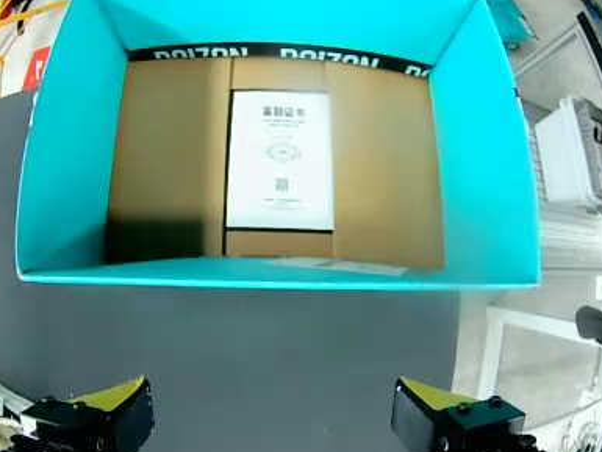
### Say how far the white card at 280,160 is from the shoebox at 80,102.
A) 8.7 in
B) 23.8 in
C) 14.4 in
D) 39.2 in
A) 8.7 in

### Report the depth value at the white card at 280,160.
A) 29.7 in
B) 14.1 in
B) 14.1 in

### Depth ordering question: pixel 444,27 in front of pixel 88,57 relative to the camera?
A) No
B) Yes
A) No

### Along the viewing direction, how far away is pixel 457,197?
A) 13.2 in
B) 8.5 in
A) 13.2 in

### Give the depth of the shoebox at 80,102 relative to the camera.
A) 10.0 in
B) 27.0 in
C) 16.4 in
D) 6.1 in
A) 10.0 in

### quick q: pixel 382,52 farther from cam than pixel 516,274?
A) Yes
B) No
A) Yes

